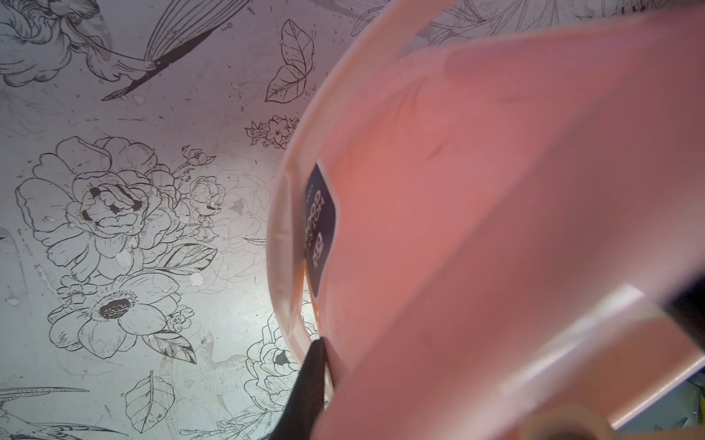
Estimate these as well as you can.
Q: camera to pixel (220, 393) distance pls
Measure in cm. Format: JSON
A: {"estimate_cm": 24.4}
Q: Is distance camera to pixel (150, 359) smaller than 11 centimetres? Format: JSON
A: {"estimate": false}
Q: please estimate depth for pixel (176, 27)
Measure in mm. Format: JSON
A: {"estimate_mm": 190}
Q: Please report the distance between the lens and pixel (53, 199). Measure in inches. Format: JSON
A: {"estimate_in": 7.4}
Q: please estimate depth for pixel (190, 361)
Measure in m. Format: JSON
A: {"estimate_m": 0.232}
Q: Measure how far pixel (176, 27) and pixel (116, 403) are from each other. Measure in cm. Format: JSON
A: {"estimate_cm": 30.5}
